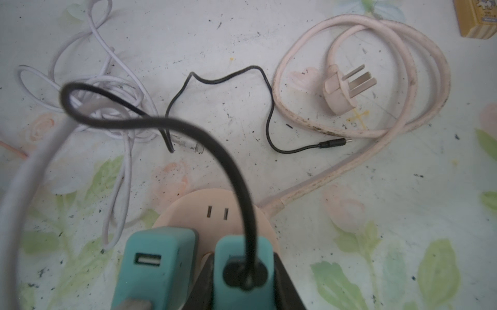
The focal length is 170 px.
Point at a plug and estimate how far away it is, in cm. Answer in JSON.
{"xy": [340, 91], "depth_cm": 15.1}
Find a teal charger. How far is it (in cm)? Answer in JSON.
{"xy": [156, 273], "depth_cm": 8.3}
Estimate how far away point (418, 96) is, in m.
0.184
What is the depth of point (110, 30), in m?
0.214
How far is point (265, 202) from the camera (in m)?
0.160
